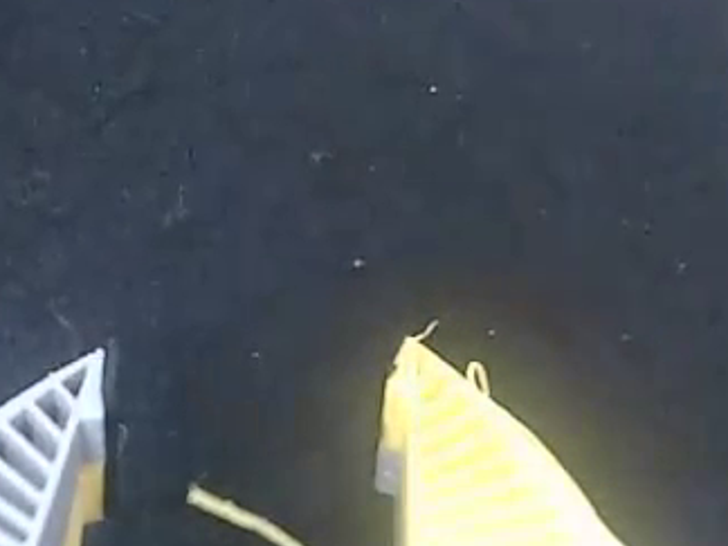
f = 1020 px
Prompt: Camera-to-point [383, 91] range in inches? Roughly is fine. Write numbers in words.
Response: nine inches

Prompt: closest to cam between point [331, 88] and point [99, 308]?
Response: point [99, 308]

Prompt: Find the depth of point [576, 414]. Measure in inches. Roughly is fine. Write numbers in words.
Response: eight inches

Prompt: What's the z-distance of point [578, 513] from the camera in inches? Roughly is fine. Write numbers in words.
Response: four inches

Prompt: From this vantage point, how far off is point [259, 255] in inches? Roughly is fine. Write numbers in words.
Response: eight inches

Prompt: does the camera sit more than 6.2 inches from point [690, 356]
Response: yes

